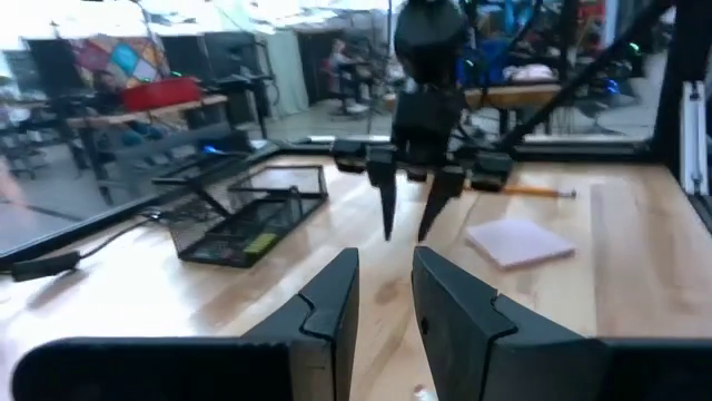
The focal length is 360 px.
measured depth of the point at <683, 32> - 0.5 metres.
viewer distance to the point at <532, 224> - 0.4 metres.
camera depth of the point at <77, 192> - 3.2 metres.
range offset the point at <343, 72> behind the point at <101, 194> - 2.0 metres.
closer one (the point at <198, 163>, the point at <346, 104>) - The point at <198, 163>.
